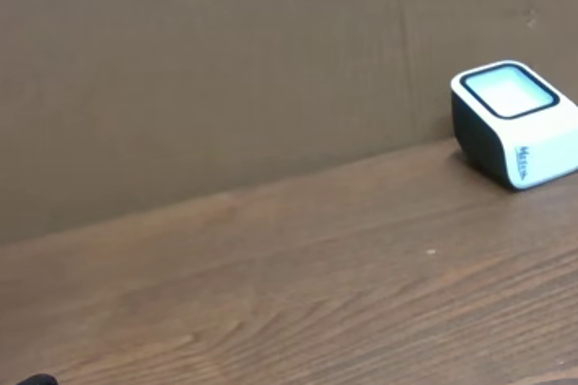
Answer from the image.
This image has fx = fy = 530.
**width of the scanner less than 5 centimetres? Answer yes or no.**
No.

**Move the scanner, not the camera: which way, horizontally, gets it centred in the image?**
Left.

